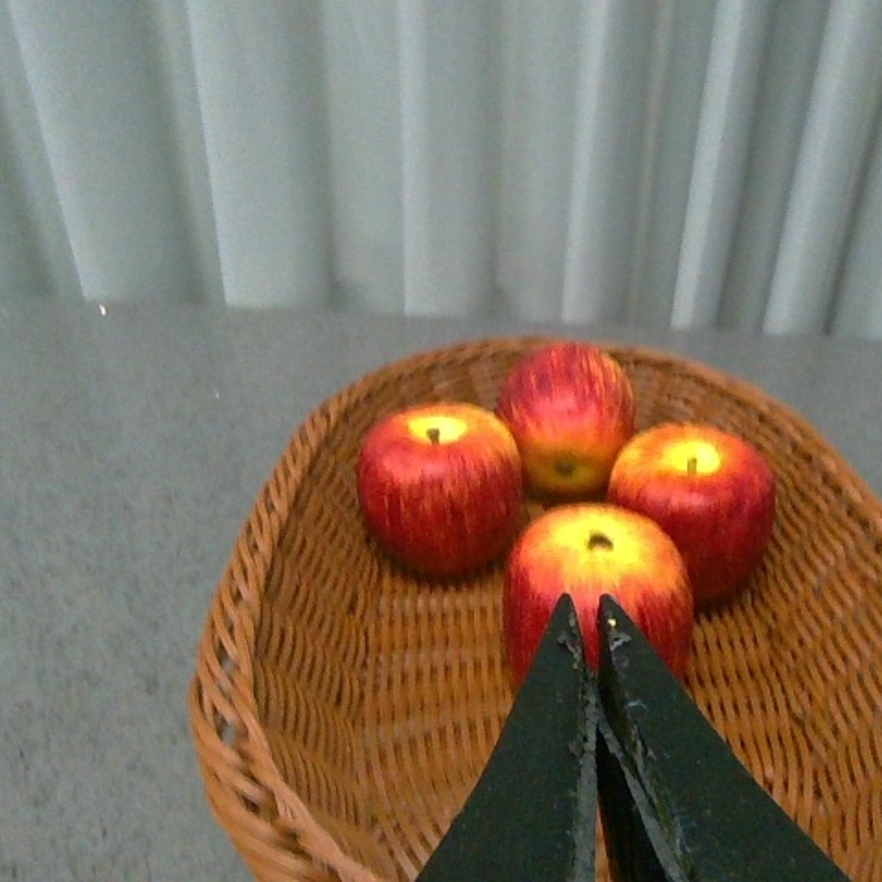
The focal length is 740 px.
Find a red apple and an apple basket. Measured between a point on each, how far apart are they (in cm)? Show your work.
Red apple: at (438, 463), depth ≈ 28.9 cm
Apple basket: at (351, 697), depth ≈ 26.0 cm
Gap across the image ≈ 8.7 cm
Depth gap = 28.9 - 26.0 = 2.9 cm
Straight-line distance = √(gap across the image² + depth gap²) = √(8.7² + 2.9²) = 9.2 cm
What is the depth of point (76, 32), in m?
0.565
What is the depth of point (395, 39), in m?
0.554
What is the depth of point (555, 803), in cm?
6.3
